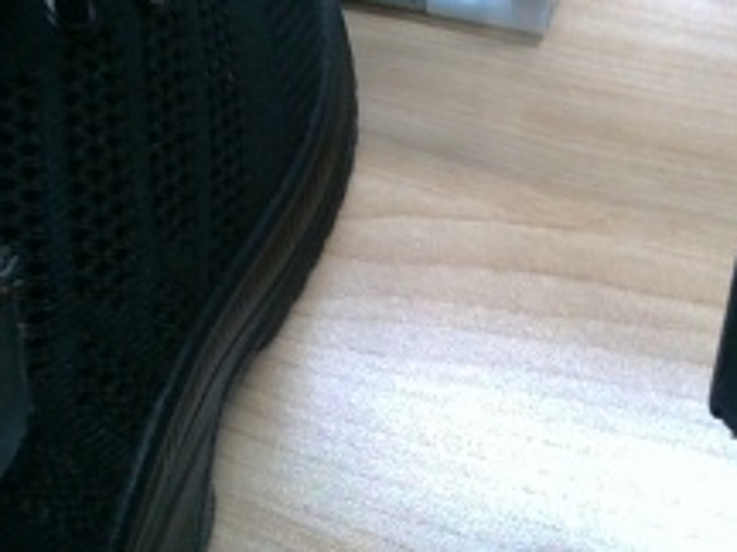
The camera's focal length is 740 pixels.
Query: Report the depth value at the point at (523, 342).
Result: 17.2 cm
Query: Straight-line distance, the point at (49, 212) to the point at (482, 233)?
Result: 10.7 cm
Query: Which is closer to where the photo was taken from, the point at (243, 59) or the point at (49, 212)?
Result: The point at (49, 212)
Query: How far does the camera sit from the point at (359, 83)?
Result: 21.4 cm
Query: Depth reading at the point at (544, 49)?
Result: 21.5 cm
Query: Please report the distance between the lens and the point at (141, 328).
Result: 12.6 cm
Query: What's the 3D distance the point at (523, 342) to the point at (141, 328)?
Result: 8.7 cm
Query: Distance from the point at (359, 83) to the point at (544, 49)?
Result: 5.4 cm
